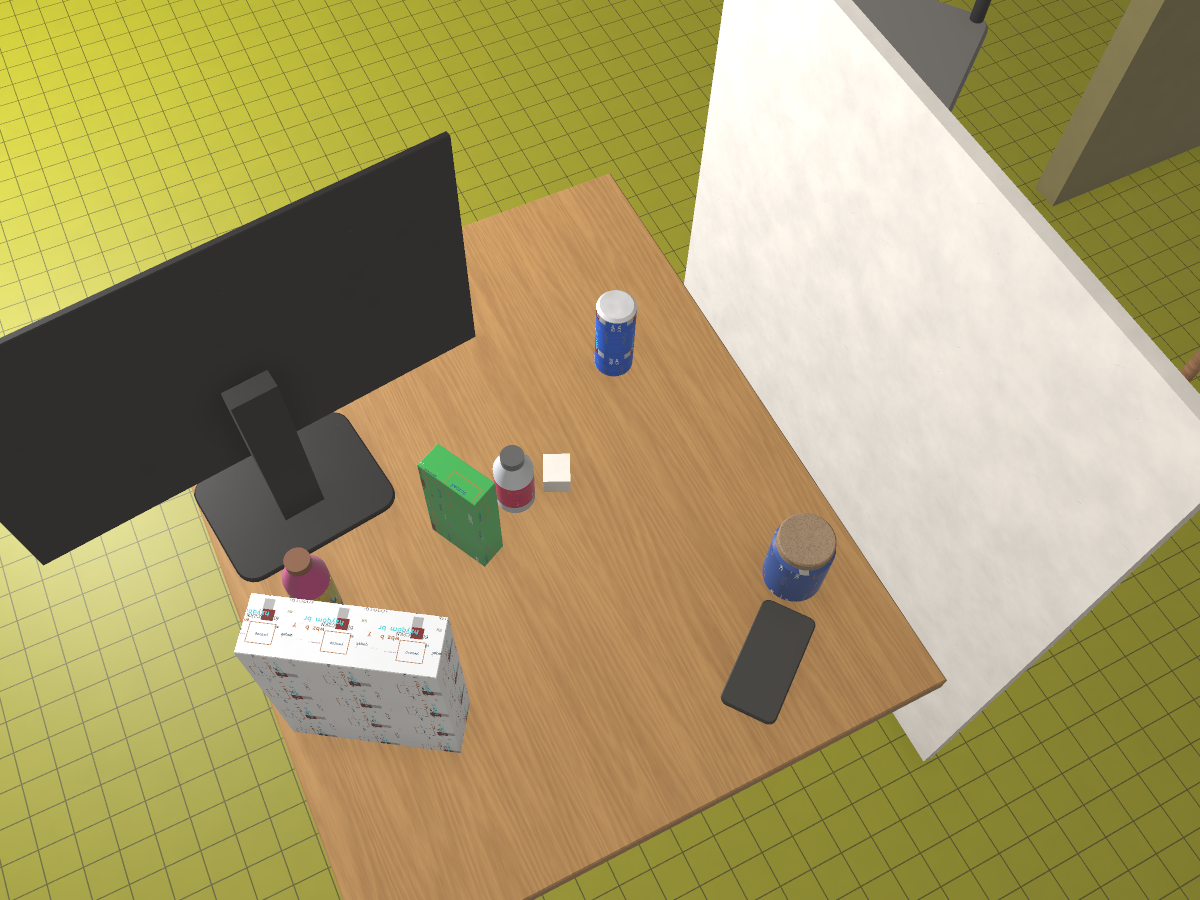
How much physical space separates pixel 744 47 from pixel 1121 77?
1113mm

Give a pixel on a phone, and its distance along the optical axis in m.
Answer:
[768, 662], 1.377 m

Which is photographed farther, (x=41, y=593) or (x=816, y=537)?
(x=41, y=593)

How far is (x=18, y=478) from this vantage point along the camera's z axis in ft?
3.754

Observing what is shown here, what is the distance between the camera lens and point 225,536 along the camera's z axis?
4.723ft

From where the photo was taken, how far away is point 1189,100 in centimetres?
250.8

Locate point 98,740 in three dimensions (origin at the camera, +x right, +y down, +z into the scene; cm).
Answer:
(-86.9, 50.4, 197.9)

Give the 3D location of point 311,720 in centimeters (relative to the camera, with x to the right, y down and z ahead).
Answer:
(-32.2, 30.2, 127.5)

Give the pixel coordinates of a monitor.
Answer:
(239, 371)

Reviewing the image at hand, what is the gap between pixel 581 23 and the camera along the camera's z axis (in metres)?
2.892

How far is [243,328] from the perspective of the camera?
46.16 inches

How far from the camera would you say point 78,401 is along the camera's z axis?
43.77 inches

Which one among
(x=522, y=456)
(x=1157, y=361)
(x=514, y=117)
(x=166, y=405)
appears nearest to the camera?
(x=1157, y=361)

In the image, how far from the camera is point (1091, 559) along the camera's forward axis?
131.7cm

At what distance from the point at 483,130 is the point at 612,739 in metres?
1.777

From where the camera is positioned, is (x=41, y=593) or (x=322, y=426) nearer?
(x=322, y=426)

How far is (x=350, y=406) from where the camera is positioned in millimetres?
1549

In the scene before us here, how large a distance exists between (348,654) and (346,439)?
479 millimetres

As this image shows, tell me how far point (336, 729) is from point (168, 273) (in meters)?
0.547
